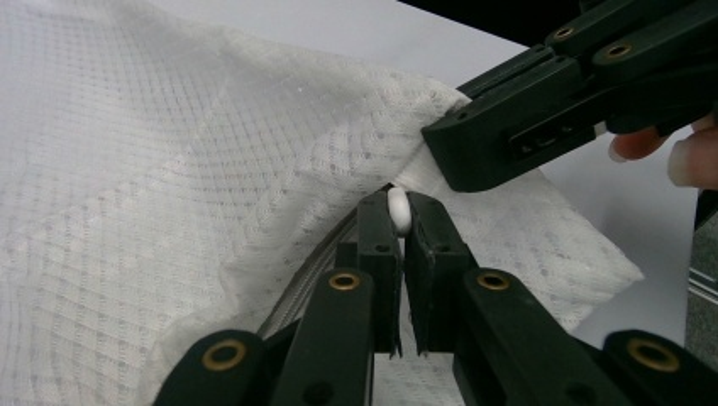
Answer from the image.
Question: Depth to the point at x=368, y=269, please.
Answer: 74 millimetres

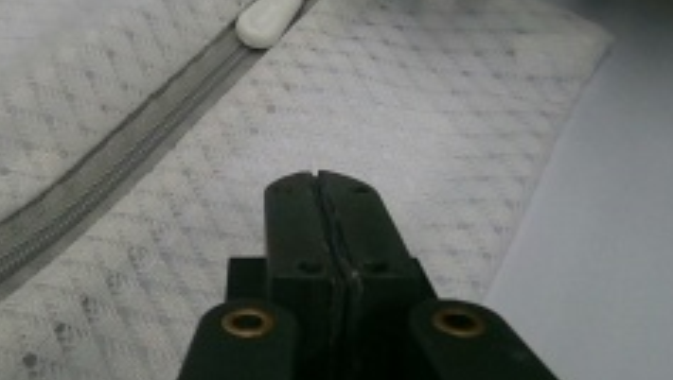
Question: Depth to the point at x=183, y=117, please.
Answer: 129 millimetres

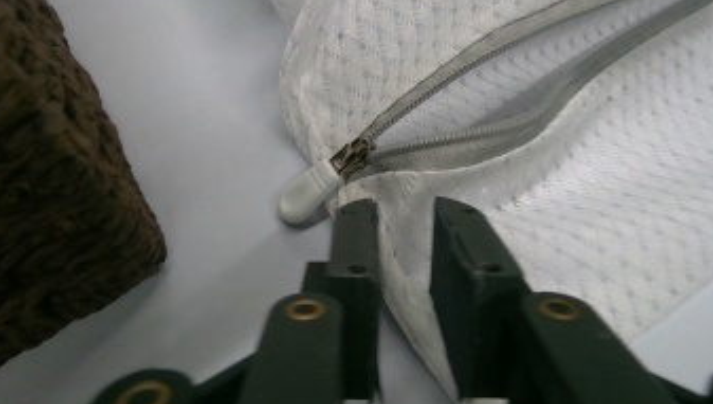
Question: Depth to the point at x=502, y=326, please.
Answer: 66 millimetres

